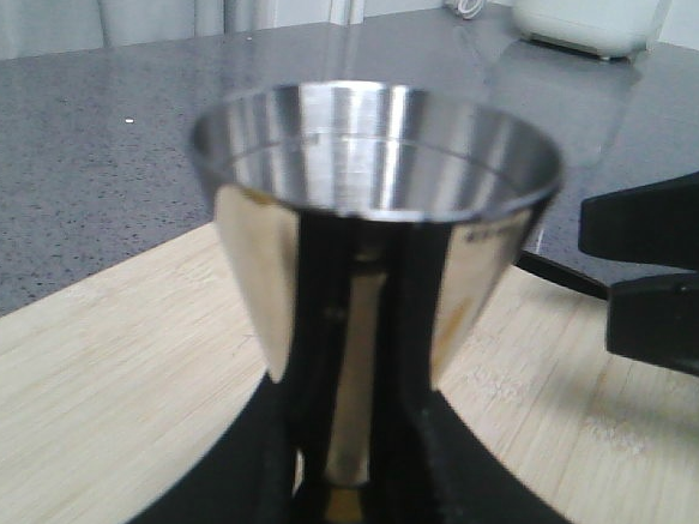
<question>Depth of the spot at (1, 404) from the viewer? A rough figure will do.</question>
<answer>roughly 0.17 m</answer>
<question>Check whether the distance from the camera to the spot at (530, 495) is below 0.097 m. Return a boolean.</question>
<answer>true</answer>
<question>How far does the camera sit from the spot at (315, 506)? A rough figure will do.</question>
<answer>roughly 0.07 m</answer>
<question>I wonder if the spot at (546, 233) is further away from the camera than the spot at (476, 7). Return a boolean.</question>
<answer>false</answer>
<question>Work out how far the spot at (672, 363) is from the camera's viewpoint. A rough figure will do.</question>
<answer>roughly 0.17 m</answer>
